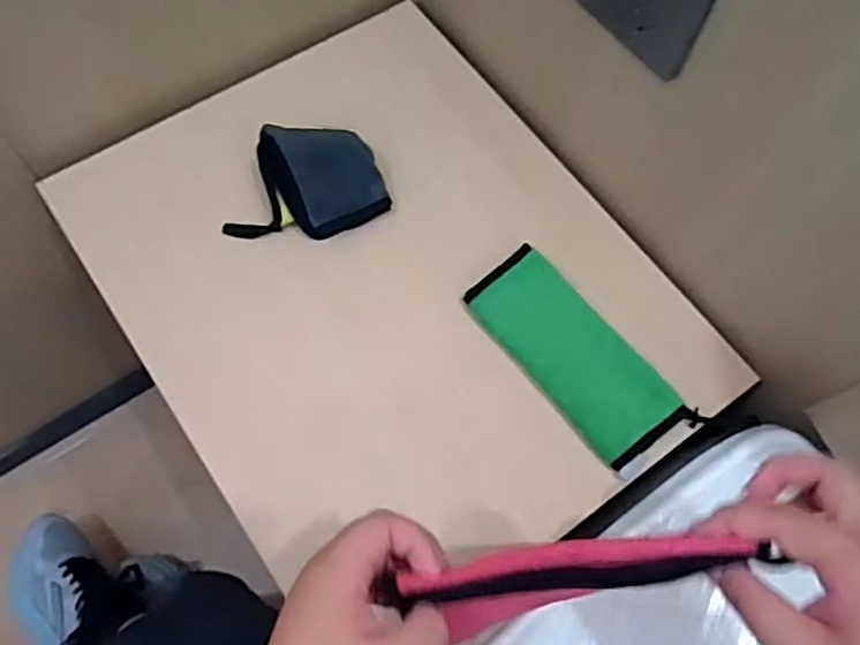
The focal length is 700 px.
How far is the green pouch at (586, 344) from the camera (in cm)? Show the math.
Edges: (495, 269), (649, 435)
Actual size ≈ 17.9 cm
Size in pixels = √((649 - 495)² + (435 - 269)²) = 226 px
Distance = focal length · actual size / size in pixels = 700 · 17.9 / 226 = 55.4 cm
